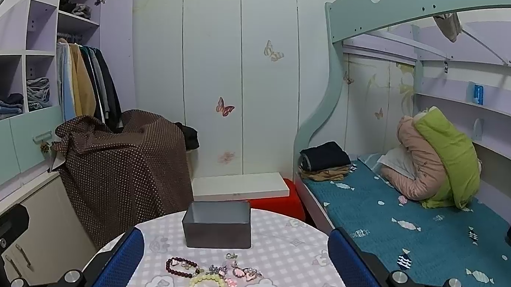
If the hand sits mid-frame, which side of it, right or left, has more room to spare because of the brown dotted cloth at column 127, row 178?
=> Right
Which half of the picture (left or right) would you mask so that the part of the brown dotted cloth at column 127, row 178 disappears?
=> Left
